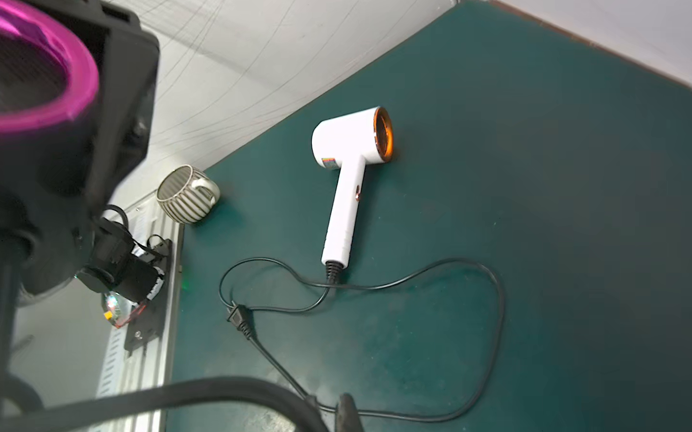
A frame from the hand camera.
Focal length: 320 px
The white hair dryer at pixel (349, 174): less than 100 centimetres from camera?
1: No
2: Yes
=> 2: Yes
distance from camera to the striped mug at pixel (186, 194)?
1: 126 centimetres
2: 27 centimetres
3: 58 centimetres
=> 3: 58 centimetres
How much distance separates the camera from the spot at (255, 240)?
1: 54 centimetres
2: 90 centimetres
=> 1: 54 centimetres
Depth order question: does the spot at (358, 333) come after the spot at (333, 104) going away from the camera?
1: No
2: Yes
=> 1: No
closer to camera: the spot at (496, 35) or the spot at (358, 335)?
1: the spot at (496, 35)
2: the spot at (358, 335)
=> 2: the spot at (358, 335)
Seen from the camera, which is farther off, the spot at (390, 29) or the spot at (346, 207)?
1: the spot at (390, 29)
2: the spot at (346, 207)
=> 1: the spot at (390, 29)
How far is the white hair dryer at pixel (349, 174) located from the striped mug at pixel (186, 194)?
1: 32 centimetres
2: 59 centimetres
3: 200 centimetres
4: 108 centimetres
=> 1: 32 centimetres
